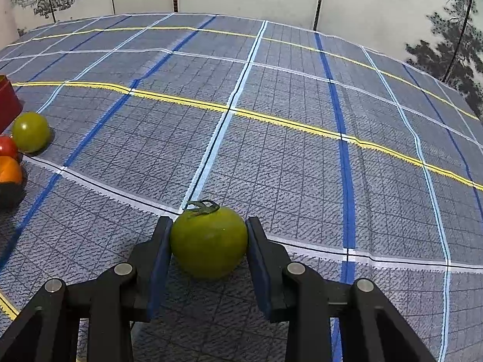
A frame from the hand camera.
> Would a camera move just long enough to touch the green tomato seen at (x=208, y=235) be too short to touch the small red tomato seen at (x=2, y=146)?
a) no b) yes
b)
> Suppose a lens blur is added that grows stronger with distance from the camera. Which of the small red tomato seen at (x=2, y=146) or the green tomato seen at (x=208, y=235) would be more blurred?
a) the green tomato b) the small red tomato
b)
> To separate the small red tomato seen at (x=2, y=146) from the green tomato seen at (x=208, y=235) by inserting the gripper between them, on which side of the green tomato seen at (x=208, y=235) does it enter in the image, right or left?
a) left b) right
a)
> Is it true or false that the green tomato seen at (x=208, y=235) lies on the side of the small red tomato seen at (x=2, y=146) opposite the right?
a) false b) true
a)
